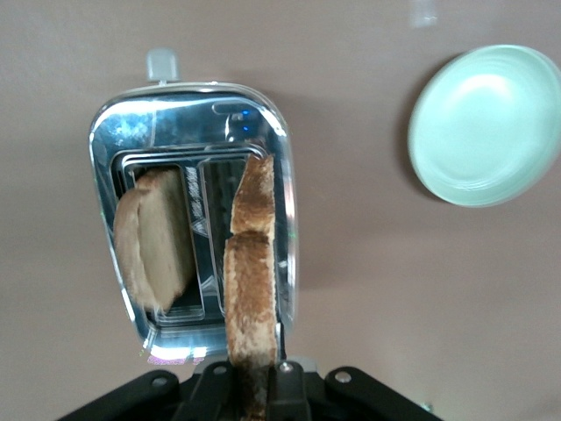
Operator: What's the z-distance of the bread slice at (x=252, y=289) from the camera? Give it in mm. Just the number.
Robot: 121
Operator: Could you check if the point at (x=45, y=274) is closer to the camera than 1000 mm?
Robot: Yes.
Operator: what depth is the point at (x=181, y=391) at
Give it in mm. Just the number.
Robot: 112
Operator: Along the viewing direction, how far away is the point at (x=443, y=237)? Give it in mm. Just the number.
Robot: 505
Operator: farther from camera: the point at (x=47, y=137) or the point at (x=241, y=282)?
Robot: point at (x=47, y=137)
